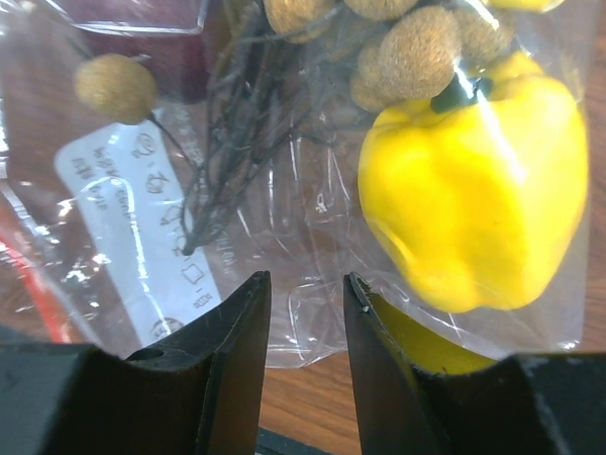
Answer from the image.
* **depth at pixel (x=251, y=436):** 10.5 cm.
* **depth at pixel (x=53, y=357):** 3.3 cm.
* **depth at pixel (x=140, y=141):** 19.2 cm.
